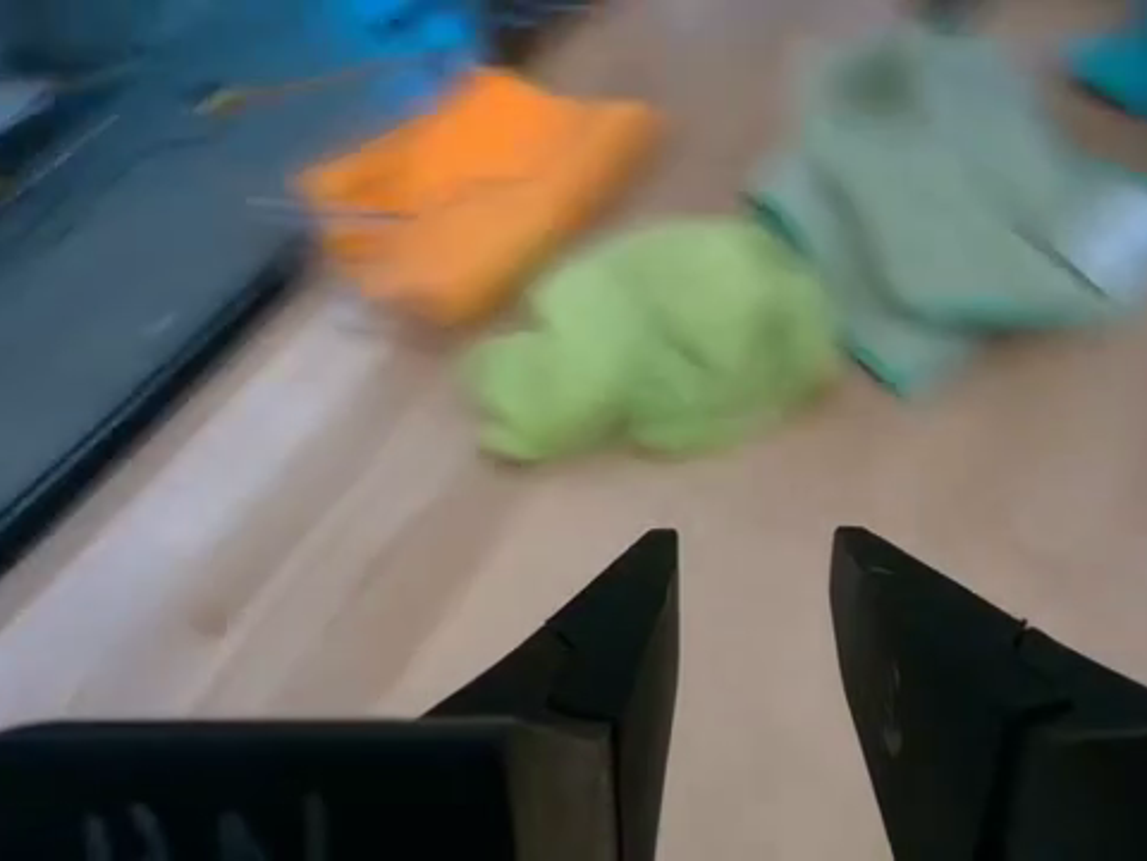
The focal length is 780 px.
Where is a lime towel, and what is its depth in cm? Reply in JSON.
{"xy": [667, 347], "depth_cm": 36.8}
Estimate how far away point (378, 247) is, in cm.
47.6
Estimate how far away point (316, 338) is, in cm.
46.7
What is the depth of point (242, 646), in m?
0.351
